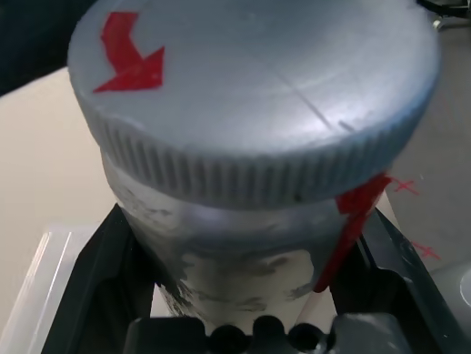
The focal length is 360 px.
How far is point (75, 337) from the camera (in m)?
0.069
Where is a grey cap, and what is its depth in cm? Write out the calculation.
Pixel: (255, 80)
Opposite edges: (71, 80), (435, 80)
Span in pixels = 435 - 71 = 364 px
Physical span ≈ 5.5 cm
Distance = focal length * physical span / span in pixels = 360 * 5.5 / 364 = 5.4 cm
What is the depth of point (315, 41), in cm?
5.5
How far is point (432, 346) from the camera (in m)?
0.065
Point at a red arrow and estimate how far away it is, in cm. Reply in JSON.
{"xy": [137, 73], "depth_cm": 5.5}
